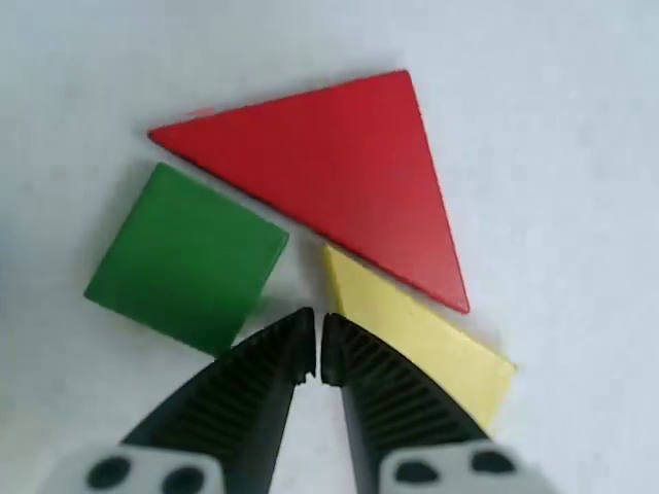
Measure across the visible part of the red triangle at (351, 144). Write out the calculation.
True span: about 4.5 cm
Opposite edges: (307, 224), (393, 71)
Span in the image = sqrt((393 - 307)^2 + (224 - 71)^2) = 176 px
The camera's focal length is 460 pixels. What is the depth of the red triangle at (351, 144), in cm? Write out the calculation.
Depth = focal length * true span / span in the image = 460 * 4.5 / 176 = 11.8 cm
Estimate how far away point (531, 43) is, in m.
0.137
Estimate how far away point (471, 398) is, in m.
0.133
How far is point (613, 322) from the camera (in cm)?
15.4
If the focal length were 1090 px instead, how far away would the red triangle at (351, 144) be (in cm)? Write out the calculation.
Depth = focal length * true span / span in the image = 1090 * 4.5 / 176 = 27.9 cm
